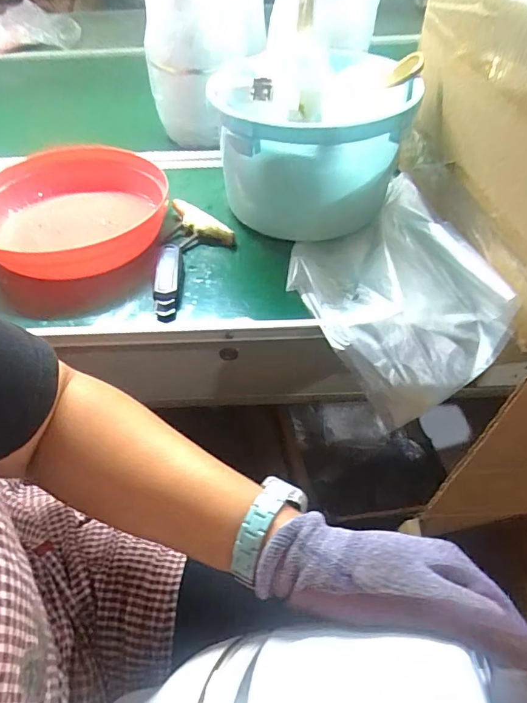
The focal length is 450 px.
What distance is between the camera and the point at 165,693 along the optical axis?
251mm

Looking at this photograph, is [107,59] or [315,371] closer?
[315,371]

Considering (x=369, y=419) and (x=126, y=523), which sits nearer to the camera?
(x=126, y=523)

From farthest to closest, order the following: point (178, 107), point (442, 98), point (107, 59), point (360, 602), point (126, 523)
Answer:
point (107, 59)
point (178, 107)
point (442, 98)
point (126, 523)
point (360, 602)

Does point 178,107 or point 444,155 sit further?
point 178,107

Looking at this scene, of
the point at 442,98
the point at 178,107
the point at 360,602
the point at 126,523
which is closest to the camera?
the point at 360,602

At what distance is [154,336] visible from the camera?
0.424 m

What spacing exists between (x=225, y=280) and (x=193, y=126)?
0.810 feet

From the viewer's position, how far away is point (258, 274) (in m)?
0.468

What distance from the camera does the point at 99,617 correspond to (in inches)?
12.48

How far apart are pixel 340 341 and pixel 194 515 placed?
21.4cm

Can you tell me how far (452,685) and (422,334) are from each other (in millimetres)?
289

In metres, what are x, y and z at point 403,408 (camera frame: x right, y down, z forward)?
(0.127, 0.053, 0.414)

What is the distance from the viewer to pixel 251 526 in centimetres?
24.7

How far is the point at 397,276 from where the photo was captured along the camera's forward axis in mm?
444

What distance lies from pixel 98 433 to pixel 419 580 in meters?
0.202

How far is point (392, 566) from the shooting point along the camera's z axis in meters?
0.217

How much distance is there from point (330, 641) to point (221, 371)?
0.324 m

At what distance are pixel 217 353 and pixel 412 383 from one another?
19.9 centimetres

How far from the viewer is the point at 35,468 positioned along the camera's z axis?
308mm

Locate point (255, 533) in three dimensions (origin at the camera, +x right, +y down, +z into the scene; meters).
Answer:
(-0.005, 0.103, 0.245)

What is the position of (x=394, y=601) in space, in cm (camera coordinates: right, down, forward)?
(6.2, 12.0, 21.0)

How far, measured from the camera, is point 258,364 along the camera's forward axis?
0.503 meters
